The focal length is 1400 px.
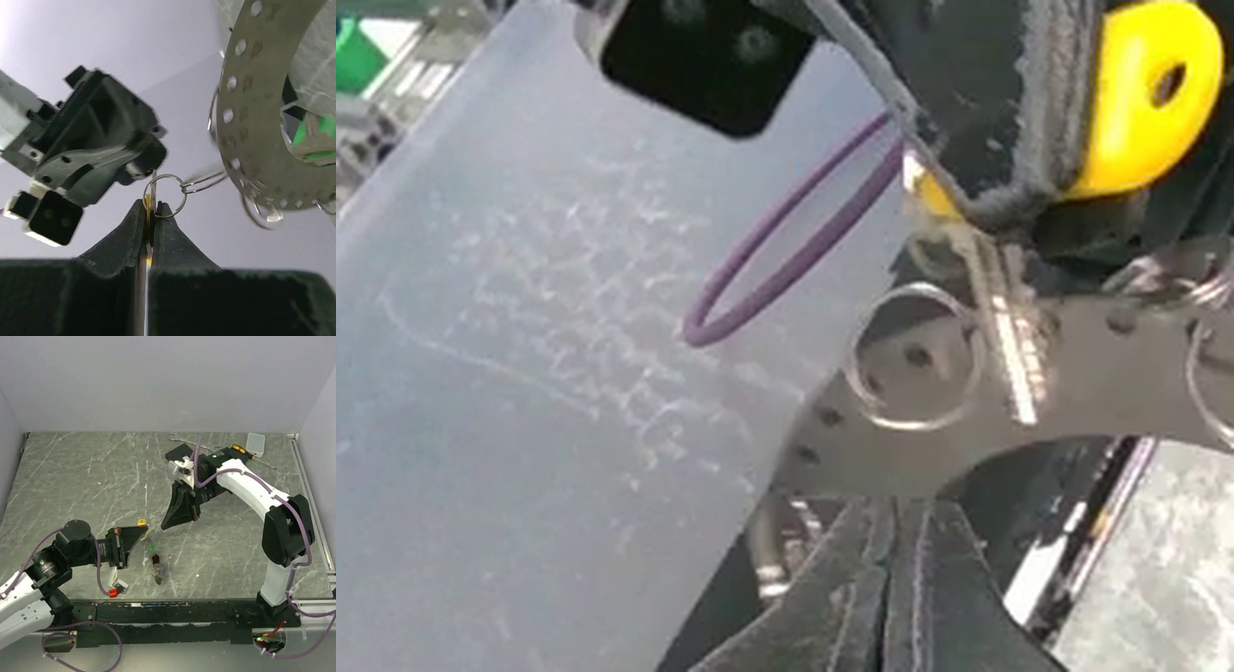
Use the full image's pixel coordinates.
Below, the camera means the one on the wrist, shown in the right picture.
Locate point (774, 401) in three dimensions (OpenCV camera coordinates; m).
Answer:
(-0.003, 0.025, 0.524)

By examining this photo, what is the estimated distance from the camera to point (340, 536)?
0.607 metres

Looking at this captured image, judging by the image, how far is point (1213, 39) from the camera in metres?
0.146

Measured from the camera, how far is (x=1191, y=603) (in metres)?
0.389

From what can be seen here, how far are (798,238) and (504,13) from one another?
0.344m

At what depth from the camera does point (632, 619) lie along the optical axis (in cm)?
49.3

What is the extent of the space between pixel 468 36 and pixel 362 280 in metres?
0.188

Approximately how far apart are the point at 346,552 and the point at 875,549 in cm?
51.3

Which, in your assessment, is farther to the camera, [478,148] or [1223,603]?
[478,148]

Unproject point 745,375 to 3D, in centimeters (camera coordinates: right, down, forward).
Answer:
(-1.4, 1.5, 54.3)

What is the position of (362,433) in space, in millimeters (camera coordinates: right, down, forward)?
(-185, 44, 647)

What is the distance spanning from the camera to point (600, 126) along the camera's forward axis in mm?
711

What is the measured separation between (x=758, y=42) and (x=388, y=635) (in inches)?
13.55

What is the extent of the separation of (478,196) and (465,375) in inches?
5.00

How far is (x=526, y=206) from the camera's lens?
699 millimetres

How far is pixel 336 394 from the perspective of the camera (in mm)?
678

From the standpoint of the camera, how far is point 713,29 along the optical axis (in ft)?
0.949

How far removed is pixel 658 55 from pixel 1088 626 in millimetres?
216

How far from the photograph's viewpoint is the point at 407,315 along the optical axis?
689 millimetres
